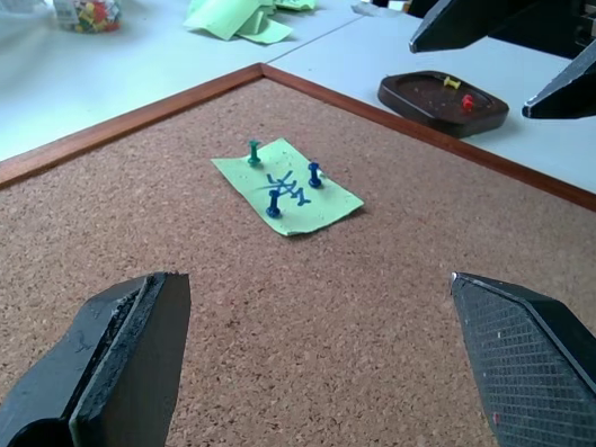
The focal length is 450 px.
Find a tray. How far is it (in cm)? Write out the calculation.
Position in the image: (417, 109)
Endpoints: (383, 78), (500, 125)
Apparent size = sqrt((500 - 383)**2 + (125 - 78)**2) = 126 px
Physical size ~ 10.1 cm
Distance from the camera = focal length * physical size / apparent size = 450 * 10.1 / 126 = 36.1 cm
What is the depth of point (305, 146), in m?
0.280
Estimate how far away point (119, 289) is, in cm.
8.1
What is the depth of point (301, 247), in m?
0.210
